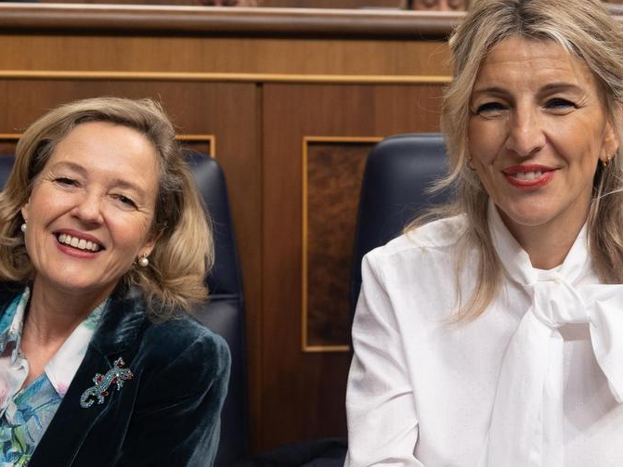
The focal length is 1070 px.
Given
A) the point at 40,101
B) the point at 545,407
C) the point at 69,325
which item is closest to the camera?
the point at 545,407

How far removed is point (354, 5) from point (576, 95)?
8.54 ft

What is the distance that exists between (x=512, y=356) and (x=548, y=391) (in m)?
0.05

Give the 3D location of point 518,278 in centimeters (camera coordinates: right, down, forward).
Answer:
(20, 4, 104)

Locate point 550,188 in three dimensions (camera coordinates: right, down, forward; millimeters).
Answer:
(226, -42, 1009)

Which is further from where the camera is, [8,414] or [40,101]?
[40,101]

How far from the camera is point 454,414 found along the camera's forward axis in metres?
1.04

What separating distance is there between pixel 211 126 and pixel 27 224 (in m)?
0.48

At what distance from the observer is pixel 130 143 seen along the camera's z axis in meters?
1.21

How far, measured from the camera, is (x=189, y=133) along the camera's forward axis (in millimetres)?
1627

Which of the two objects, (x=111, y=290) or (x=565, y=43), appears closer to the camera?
(x=565, y=43)

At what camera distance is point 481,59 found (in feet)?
3.39

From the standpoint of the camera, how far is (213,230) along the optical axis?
1.40 meters

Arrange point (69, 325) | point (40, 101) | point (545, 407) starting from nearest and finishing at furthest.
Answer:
point (545, 407), point (69, 325), point (40, 101)

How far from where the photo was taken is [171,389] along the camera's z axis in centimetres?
113

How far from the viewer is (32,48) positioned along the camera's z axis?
5.38 ft

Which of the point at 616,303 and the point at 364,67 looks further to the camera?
the point at 364,67

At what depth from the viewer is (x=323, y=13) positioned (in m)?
1.66

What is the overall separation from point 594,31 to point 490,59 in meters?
0.10

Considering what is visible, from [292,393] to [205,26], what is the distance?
580mm

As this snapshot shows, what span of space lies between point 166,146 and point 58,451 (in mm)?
367

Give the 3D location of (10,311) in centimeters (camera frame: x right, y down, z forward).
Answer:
(-34, 9, 122)

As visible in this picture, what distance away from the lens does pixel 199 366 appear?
114 cm
